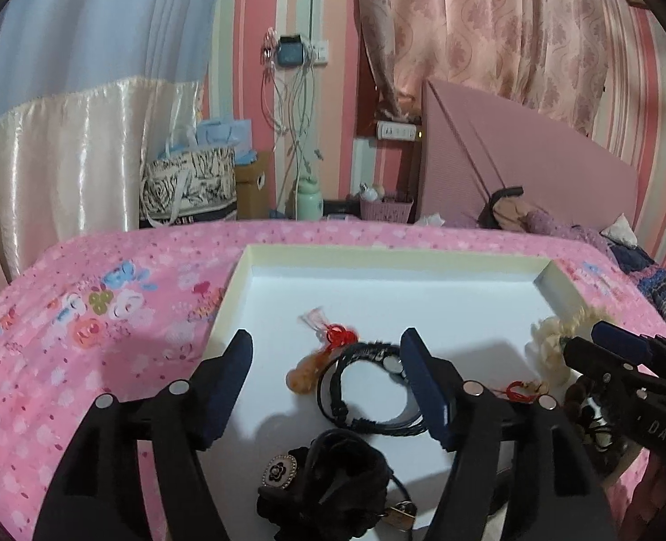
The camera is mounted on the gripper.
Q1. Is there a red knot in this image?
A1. Yes.

